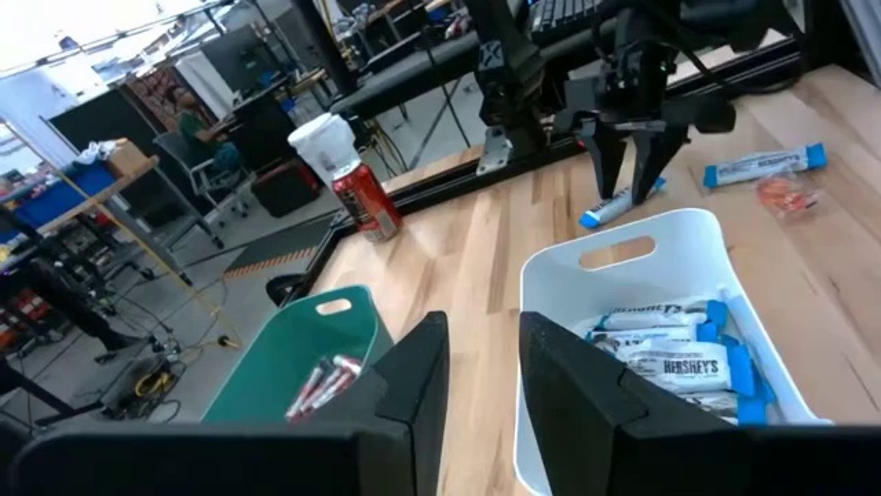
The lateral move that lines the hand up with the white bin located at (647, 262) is 14.3 cm right.
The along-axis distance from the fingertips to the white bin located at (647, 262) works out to 21.8 cm.
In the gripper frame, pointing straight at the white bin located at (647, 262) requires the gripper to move down.
